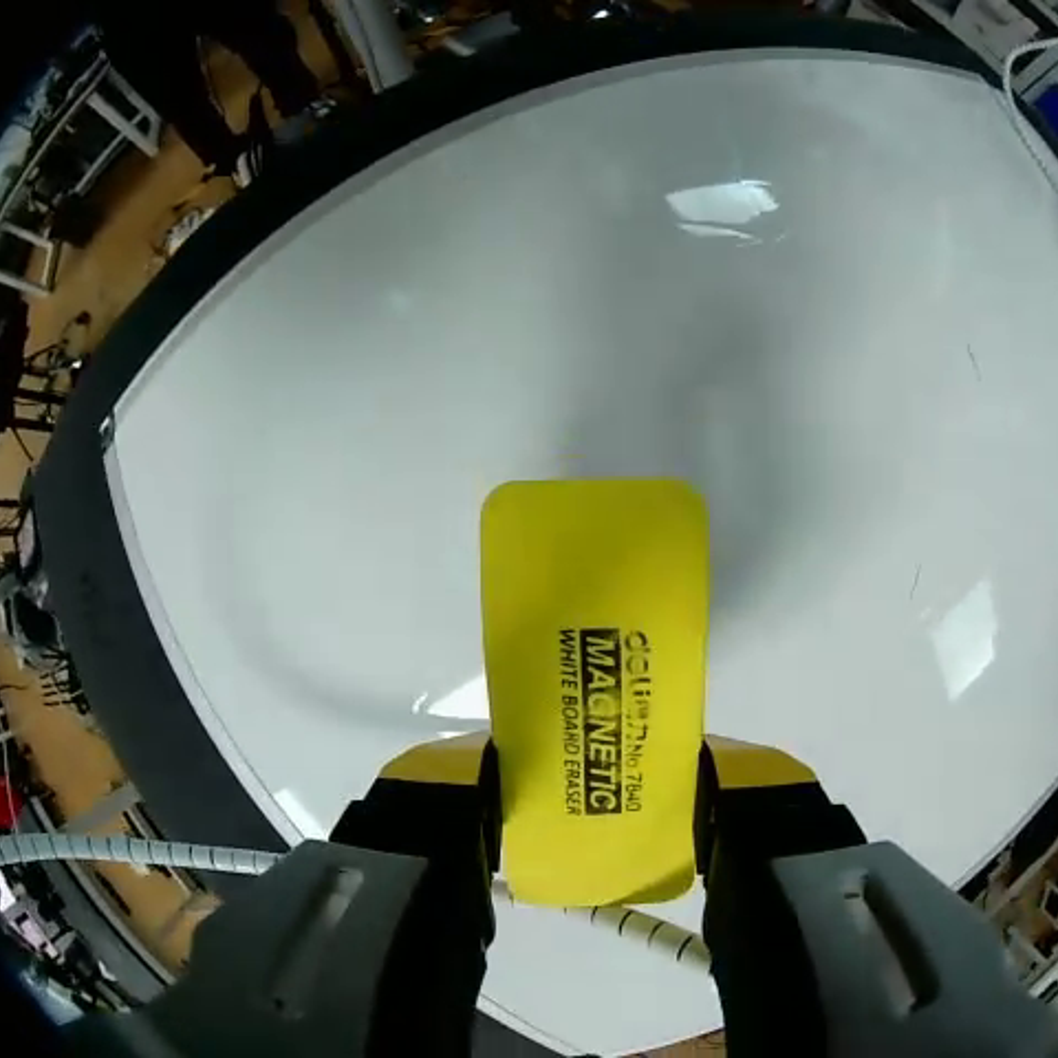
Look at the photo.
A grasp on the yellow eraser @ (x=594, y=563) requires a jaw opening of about four centimetres.
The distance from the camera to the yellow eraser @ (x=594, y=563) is nine centimetres.
